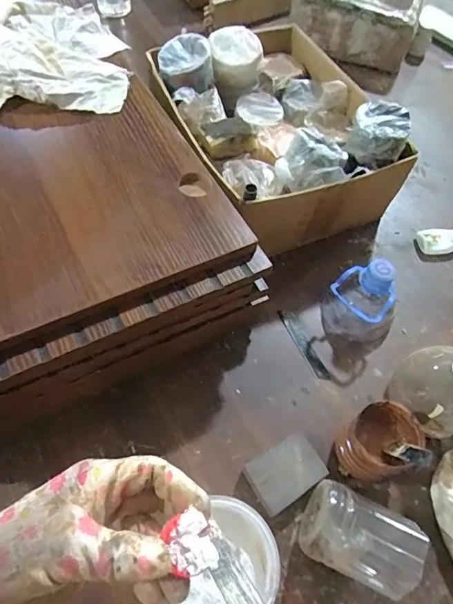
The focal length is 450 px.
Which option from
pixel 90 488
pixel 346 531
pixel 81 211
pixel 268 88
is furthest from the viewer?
pixel 268 88

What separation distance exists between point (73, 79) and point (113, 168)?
14.8 cm

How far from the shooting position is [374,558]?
0.39 metres

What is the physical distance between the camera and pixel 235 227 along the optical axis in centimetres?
43.0

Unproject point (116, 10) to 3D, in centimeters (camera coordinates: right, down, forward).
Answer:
(-21.1, -55.9, 85.8)

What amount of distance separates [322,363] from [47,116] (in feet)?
1.37

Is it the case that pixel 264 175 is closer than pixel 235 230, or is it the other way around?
pixel 235 230

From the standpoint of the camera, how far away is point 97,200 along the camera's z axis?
1.439ft

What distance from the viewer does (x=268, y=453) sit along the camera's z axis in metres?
0.44

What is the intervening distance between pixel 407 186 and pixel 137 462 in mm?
595

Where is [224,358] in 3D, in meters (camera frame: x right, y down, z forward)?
(-0.002, 0.065, 0.514)

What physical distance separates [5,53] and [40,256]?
272 mm

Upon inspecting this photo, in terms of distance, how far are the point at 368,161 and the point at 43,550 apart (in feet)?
1.62

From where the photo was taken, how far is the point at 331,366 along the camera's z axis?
525 mm

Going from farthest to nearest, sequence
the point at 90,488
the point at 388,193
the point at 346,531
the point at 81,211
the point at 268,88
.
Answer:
1. the point at 268,88
2. the point at 388,193
3. the point at 81,211
4. the point at 346,531
5. the point at 90,488

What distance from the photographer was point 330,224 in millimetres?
586

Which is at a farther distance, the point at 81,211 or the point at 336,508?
the point at 81,211

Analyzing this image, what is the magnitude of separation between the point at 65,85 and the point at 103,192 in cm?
15.8

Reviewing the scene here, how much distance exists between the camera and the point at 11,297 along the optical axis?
0.38 meters

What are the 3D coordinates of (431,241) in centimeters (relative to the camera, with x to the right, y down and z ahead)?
(28.1, -8.3, 61.5)

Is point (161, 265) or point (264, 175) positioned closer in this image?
point (161, 265)

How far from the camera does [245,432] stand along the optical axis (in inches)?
18.68

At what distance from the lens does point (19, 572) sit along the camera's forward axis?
0.764 feet
